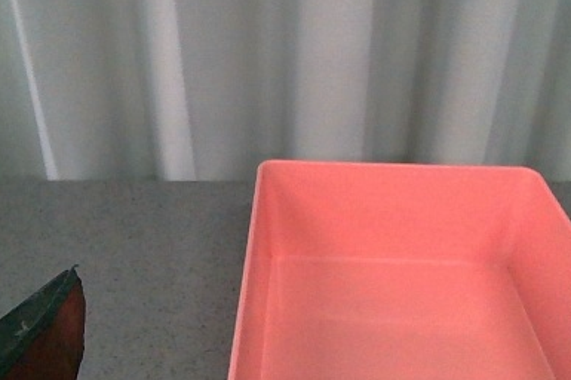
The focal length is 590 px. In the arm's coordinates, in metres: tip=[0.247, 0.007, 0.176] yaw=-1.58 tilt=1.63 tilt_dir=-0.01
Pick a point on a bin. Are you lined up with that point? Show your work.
Bin: at (390, 343)
Going straight down, the gripper lands: below the image
Error right in the image ≈ 0.080 m
Error up in the image ≈ 0.272 m
Image right, in the arm's axes = (cos(yaw), sin(yaw)) = (cos(-1.58), sin(-1.58)) = (-0.009, -1.000)
Image up, in the arm's axes = (-sin(yaw), cos(yaw)) = (1.000, -0.009)
Move = error right × image right + error up × image up = 0.080 × (-0.009, -1.000) + 0.272 × (1.000, -0.009) = (0.271, -0.082) m
New position = tip + move = (0.247, 0.007) + (0.271, -0.082) = (0.518, -0.075) m
Distance to move = √(0.271² + (-0.082)²) = 0.283 m
Lined up (within 0.02 m)? 0.283 ≥ 0.02, so no
